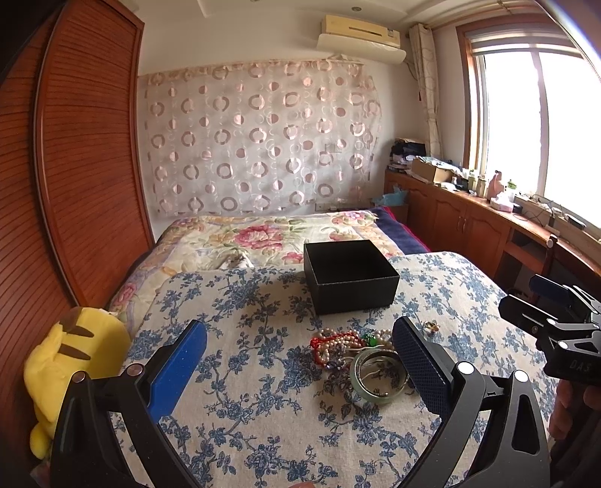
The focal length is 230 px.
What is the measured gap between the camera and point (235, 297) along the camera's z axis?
371 mm

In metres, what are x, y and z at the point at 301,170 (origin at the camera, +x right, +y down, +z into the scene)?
(0.013, -0.797, 2.081)

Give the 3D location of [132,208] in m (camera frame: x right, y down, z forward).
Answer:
(-0.888, -0.252, 0.975)

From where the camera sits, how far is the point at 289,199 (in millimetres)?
2191

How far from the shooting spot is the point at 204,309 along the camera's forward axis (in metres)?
0.34

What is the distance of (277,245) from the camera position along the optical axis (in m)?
1.17

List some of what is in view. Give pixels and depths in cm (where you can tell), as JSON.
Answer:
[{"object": "green bangle", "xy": [378, 375]}, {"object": "gold ring", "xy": [431, 326]}, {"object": "floral quilt", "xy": [263, 236], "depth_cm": 127.0}, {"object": "yellow plush toy", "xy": [71, 349]}, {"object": "open black box", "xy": [351, 276]}]

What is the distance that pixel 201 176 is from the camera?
6.304 ft

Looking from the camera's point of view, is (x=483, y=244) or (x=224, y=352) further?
(x=483, y=244)

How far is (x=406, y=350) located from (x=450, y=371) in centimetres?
3.1

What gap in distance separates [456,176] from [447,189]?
262 millimetres

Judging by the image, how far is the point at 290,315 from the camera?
1.092 ft

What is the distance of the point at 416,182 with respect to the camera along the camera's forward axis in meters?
1.74

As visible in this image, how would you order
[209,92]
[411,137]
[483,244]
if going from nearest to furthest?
[483,244] → [209,92] → [411,137]

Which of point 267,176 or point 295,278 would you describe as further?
point 267,176

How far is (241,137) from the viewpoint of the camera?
1.83 metres

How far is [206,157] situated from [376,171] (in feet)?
5.48

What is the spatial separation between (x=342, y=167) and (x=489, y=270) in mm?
1586
